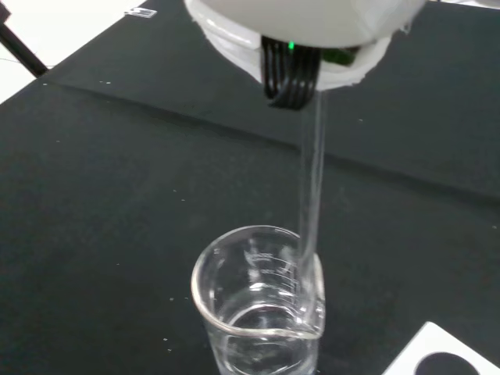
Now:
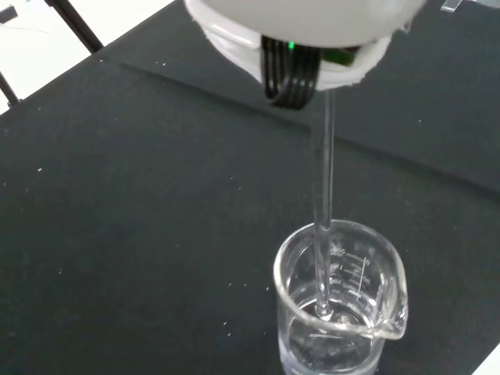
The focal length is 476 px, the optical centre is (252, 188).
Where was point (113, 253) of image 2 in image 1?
[52, 277]
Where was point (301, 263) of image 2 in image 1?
[227, 274]
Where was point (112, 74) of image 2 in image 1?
[55, 97]
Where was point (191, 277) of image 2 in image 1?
[132, 295]
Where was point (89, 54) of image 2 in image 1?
[33, 78]
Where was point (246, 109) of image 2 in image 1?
[189, 122]
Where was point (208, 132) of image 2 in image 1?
[151, 147]
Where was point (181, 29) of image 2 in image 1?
[125, 47]
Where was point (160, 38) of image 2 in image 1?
[104, 58]
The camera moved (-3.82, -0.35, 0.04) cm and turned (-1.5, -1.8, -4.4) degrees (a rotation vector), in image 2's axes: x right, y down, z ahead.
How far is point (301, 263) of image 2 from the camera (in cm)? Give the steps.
Same point in image 1: (227, 274)
Lens distortion: small
Corrected for the turn = (227, 274) rotated by (1.5, 1.8, 4.4) degrees = (236, 260)
Shift in x = 236 - 301 = -65 px
Pixels from centre = 236 - 252 = -16 px
Depth = (focal length * move right - pixels from centre * move ahead) / shift = (476 * (-3.82) - (-16) * 0.04) / (-65) = (-1818.32 - (-0.64)) / (-65) = -1817.68 / (-65) = 28.0 cm
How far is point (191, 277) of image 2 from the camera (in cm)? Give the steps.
Same point in image 1: (132, 295)
Lens distortion: small
Corrected for the turn = (132, 295) rotated by (1.5, 1.8, 4.4) degrees = (141, 272)
Shift in x = 141 - 191 = -50 px
Pixels from centre = 141 - 252 = -111 px
Depth = (focal length * move right - pixels from centre * move ahead) / shift = (476 * (-3.82) - (-111) * 0.04) / (-50) = (-1818.32 - (-4.44)) / (-50) = -1813.88 / (-50) = 36.3 cm
